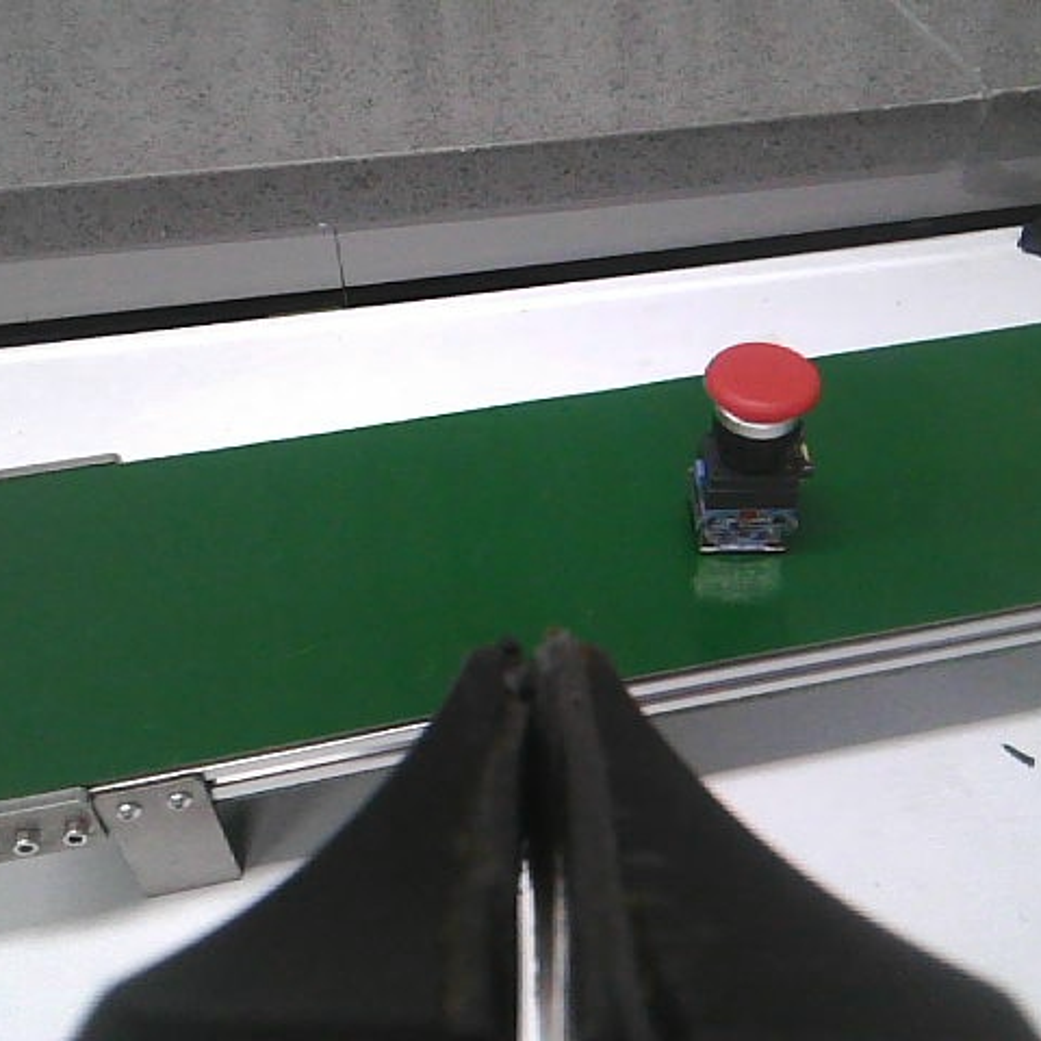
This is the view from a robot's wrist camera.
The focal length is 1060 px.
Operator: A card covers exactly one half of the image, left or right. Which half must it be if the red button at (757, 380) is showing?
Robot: left
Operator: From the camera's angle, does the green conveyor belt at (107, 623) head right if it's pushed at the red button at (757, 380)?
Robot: yes
